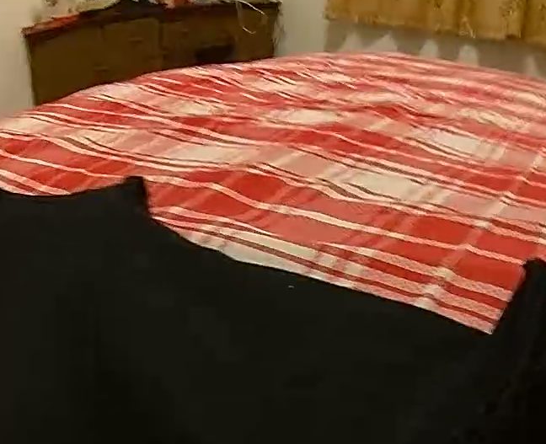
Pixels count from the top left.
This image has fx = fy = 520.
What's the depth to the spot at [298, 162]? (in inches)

The spot at [298, 162] sits about 15.8 inches away.

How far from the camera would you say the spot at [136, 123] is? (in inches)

22.7 inches or so.

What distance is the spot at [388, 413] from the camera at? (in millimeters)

The depth is 137 millimeters.

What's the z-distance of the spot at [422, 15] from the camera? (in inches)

Depth: 86.5 inches.

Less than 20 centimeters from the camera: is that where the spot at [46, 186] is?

no

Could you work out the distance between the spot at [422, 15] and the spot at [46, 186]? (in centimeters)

The distance is about 217.9 centimeters.

